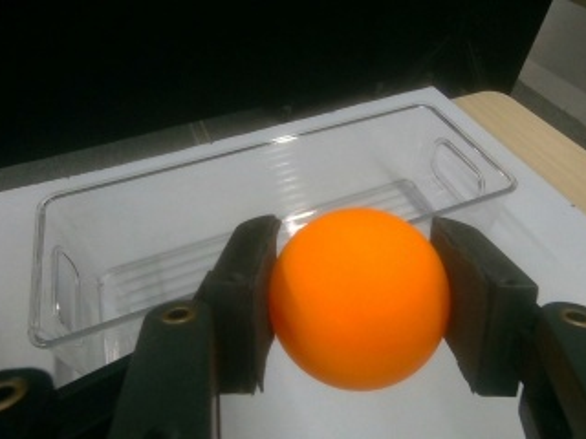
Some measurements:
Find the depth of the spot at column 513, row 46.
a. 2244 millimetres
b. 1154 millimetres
b
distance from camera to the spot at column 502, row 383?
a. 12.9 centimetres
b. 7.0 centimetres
b
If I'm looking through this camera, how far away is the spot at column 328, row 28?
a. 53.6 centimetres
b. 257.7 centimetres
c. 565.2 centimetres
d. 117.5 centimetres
d
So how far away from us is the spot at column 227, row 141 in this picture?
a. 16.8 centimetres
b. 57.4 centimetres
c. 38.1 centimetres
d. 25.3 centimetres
c
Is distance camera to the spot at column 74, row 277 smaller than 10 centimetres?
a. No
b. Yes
a
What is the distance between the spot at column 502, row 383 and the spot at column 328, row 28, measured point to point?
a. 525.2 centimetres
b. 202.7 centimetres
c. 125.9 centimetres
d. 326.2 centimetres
c
